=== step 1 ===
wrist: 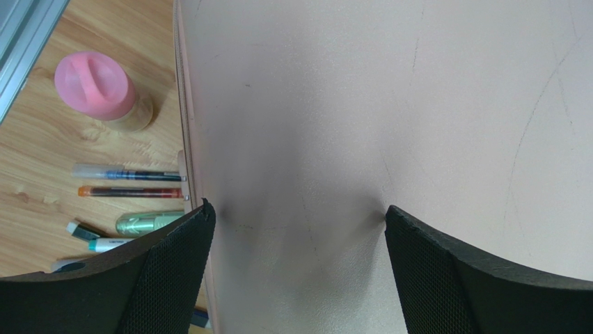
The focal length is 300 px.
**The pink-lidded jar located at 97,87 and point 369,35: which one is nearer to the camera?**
Point 369,35

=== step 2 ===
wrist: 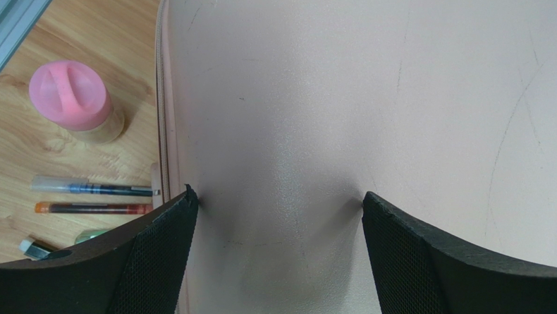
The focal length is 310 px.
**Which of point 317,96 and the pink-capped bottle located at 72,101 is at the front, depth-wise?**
Point 317,96

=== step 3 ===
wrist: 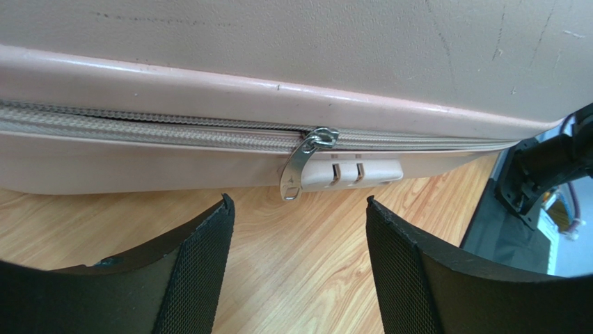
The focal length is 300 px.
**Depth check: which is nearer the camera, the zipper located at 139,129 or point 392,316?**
The zipper located at 139,129

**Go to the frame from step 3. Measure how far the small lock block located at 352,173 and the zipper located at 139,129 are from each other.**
0.110 metres

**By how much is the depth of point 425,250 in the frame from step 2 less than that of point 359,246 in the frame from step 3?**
0.176 metres

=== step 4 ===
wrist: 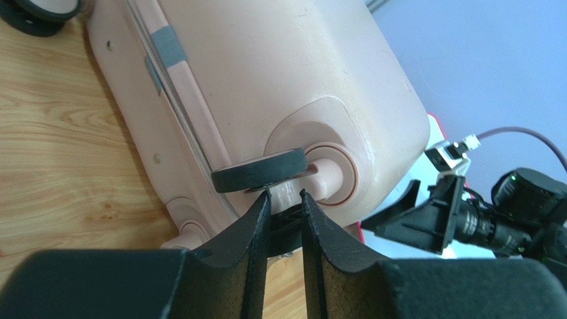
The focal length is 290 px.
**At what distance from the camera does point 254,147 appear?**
0.220 metres

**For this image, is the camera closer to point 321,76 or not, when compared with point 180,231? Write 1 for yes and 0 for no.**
1

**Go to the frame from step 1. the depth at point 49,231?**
0.294 metres

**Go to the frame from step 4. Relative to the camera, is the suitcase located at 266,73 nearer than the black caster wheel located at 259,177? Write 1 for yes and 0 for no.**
0

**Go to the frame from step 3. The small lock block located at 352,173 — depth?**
0.167 metres

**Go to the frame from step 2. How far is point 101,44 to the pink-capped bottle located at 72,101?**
0.159 metres

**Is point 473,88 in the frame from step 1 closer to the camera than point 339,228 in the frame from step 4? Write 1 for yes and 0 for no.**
0

